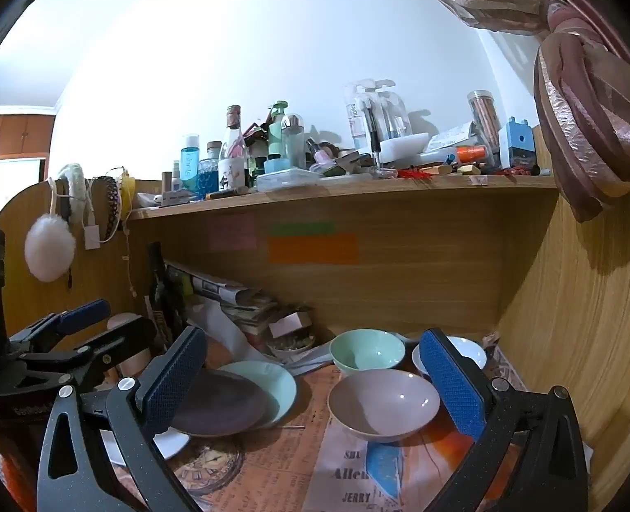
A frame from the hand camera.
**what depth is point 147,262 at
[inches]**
That's 19.5 inches.

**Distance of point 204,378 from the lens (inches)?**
15.7 inches.

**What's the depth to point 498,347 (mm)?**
Close to 401 millimeters.

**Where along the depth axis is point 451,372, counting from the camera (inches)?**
Depth: 2.9 inches.

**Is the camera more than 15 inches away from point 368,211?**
Yes

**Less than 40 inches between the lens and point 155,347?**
Yes

